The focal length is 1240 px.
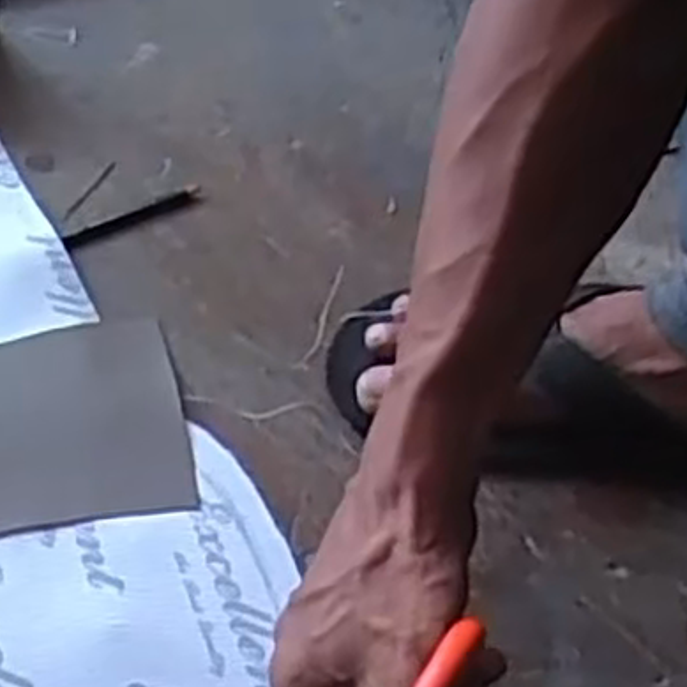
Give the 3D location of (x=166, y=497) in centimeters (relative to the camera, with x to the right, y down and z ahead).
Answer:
(-8.4, 7.3, 58.1)

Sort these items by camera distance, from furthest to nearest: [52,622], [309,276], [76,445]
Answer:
[309,276], [76,445], [52,622]

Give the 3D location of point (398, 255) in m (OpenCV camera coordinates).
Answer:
(0.029, -0.049, 0.699)

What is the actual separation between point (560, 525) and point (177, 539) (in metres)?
0.185

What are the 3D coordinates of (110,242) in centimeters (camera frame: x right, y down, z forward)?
(-12.8, -5.6, 67.3)

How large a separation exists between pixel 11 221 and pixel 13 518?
182 mm

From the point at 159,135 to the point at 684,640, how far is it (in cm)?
39.7

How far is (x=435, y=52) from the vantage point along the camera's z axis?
82.7 cm

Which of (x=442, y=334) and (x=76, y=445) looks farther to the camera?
(x=76, y=445)

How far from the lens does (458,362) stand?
436mm

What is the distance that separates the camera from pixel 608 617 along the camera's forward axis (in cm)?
58.6

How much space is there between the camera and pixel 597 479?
628 mm

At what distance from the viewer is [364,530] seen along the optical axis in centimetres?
44.1

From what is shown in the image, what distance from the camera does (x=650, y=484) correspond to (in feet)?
2.076

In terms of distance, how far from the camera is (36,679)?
51.9 centimetres

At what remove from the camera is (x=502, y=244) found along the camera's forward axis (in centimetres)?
43.2

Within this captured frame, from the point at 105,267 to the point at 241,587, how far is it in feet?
0.658

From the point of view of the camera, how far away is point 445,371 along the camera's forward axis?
43.5cm

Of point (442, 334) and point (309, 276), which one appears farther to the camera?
point (309, 276)

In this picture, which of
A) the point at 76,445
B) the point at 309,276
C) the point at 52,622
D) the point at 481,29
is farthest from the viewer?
the point at 309,276

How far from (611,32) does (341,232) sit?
1.021ft

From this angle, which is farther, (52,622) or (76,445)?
(76,445)

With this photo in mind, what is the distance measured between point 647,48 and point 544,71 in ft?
0.117
